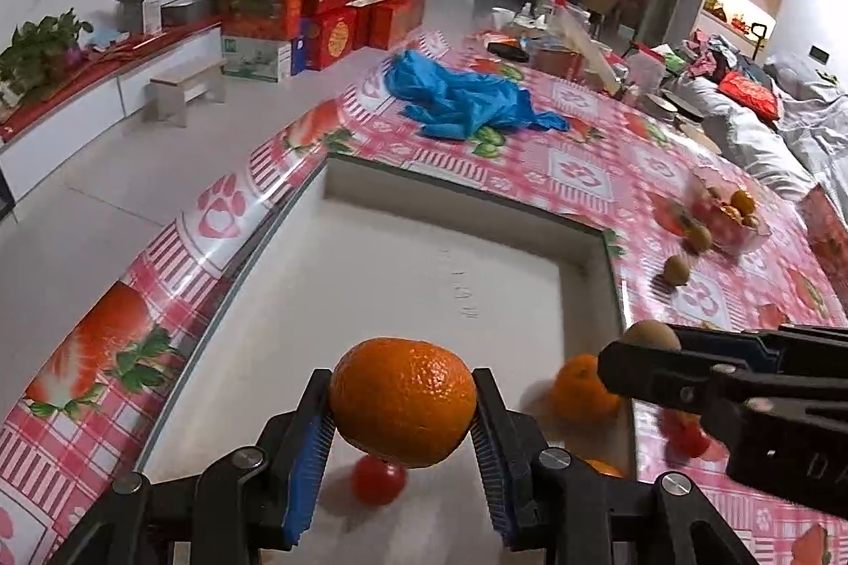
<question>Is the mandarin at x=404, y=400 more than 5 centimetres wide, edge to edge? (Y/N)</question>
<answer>N</answer>
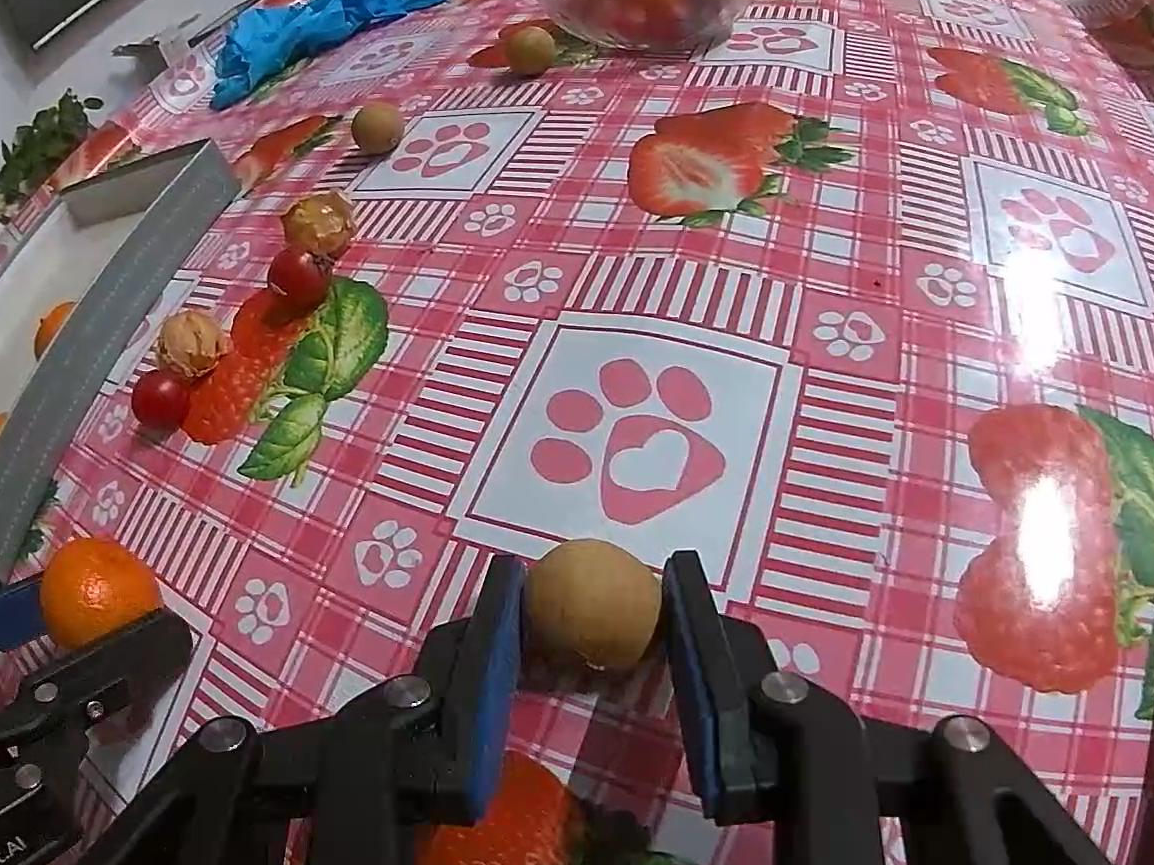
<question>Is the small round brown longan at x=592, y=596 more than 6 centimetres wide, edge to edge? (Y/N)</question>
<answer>N</answer>
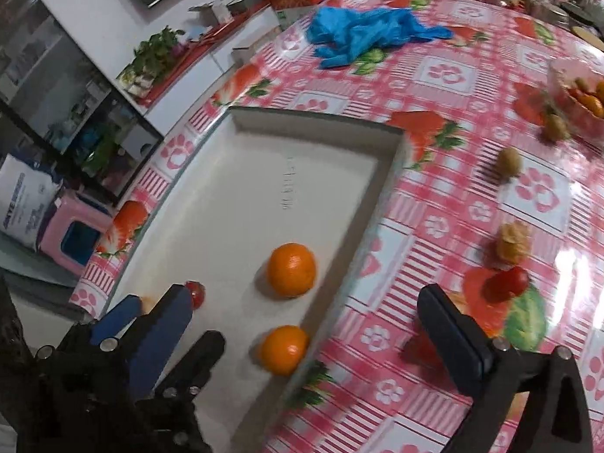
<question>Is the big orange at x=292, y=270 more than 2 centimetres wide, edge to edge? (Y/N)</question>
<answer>Y</answer>
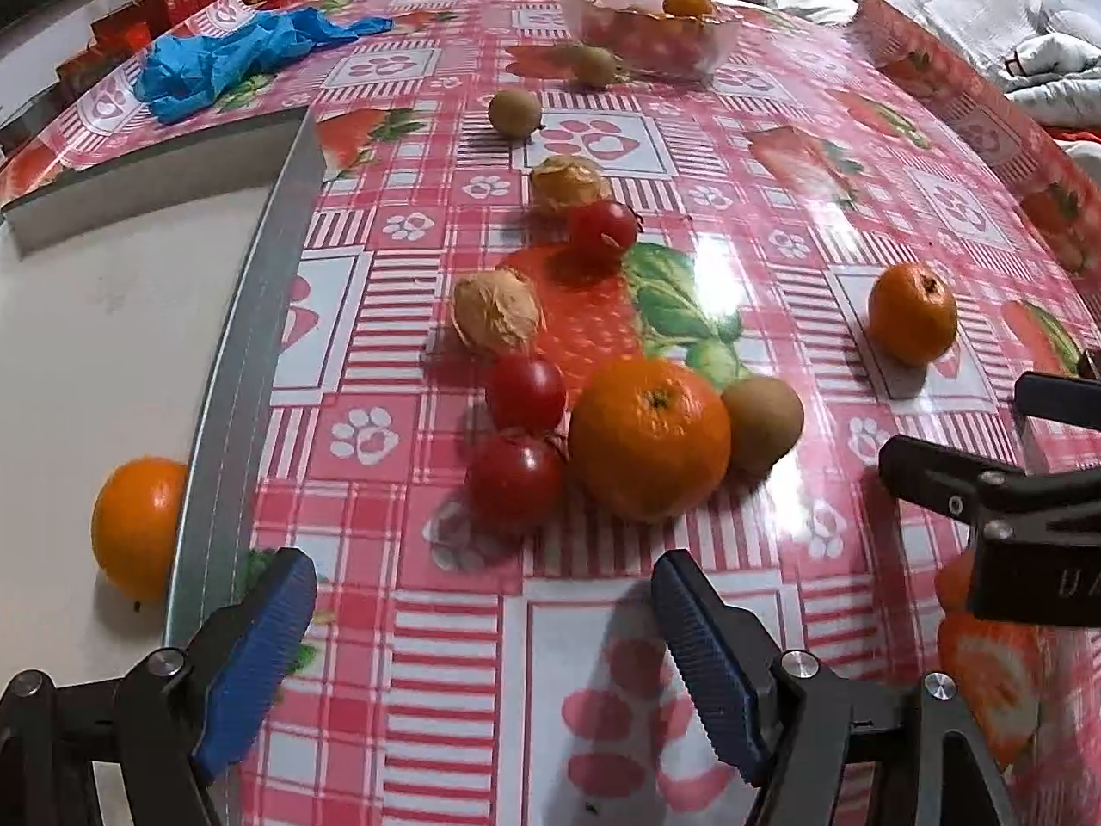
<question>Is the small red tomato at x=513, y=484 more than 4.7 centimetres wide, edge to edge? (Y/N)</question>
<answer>N</answer>
